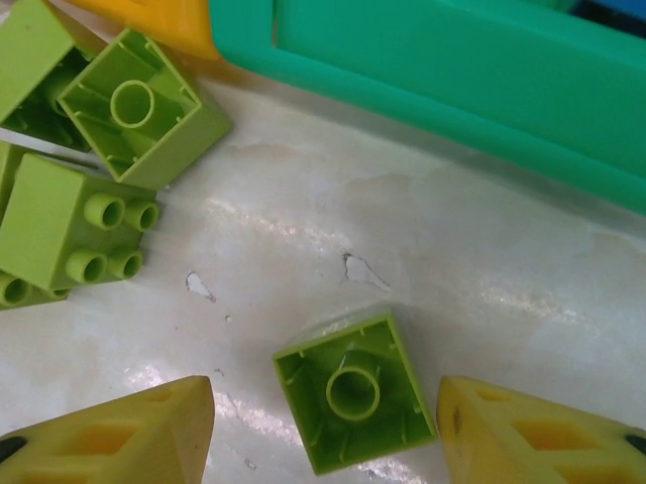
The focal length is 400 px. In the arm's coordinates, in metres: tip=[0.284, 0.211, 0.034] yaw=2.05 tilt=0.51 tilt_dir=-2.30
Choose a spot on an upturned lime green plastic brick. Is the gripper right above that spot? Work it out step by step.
Upturned lime green plastic brick: pixel (353, 399)
Going straight down, the gripper lands at: (330, 386)
Gap right in the picture ≈ 0.006 m
Gap up in the picture ≈ -0.004 m
Picture right, in the arm's axes = (cos(yaw), sin(yaw)) = (cos(2.05), sin(2.05)) = (-0.461, 0.887)
Picture up, in the arm's axes = (-sin(yaw), cos(yaw)) = (-0.887, -0.461)
Move = gap right * picture right + gap up * picture up = 0.006 * (-0.461, 0.887) + (-0.004) * (-0.887, -0.461) = (0.001, 0.007) m
Target = tip + move = (0.284, 0.211) + (0.001, 0.007) = (0.285, 0.218) m
Length of the move = sqrt(0.001^2 + 0.007^2) = 0.007 m
Lined up (within 0.02 m)? 0.007 < 0.02, so yes
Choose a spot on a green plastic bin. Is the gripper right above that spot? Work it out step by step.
Green plastic bin: pixel (455, 61)
Going straight down, the gripper lands at: (330, 386)
Gap right in the picture ≈ 0.028 m
Gap up in the picture ≈ 0.069 m
Picture right, in the arm's axes = (cos(yaw), sin(yaw)) = (cos(2.05), sin(2.05)) = (-0.461, 0.887)
Picture up, in the arm's axes = (-sin(yaw), cos(yaw)) = (-0.887, -0.461)
Move = gap right * picture right + gap up * picture up = 0.028 * (-0.461, 0.887) + 0.069 * (-0.887, -0.461) = (-0.074, -0.007) m
Target = tip + move = (0.284, 0.211) + (-0.074, -0.007) = (0.210, 0.204) m
Length of the move = sqrt((-0.074)^2 + (-0.007)^2) = 0.074 m
Lined up (within 0.02 m)? 0.074 >= 0.02, so no
